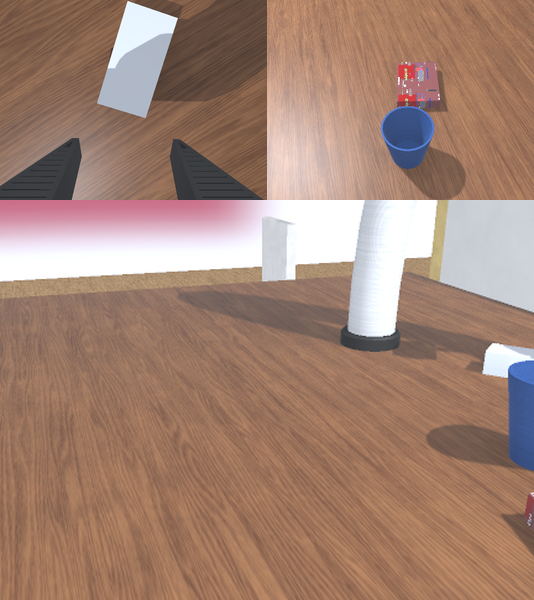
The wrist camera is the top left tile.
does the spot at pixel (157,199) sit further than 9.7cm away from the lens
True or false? True.
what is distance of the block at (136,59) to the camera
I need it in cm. 15.1cm.
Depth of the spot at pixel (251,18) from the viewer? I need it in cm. 18.2cm.
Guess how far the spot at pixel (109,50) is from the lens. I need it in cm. 18.0cm.
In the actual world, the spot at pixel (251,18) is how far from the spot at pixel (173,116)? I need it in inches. 4.9in.
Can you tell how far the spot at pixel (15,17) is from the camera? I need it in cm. 17.4cm.
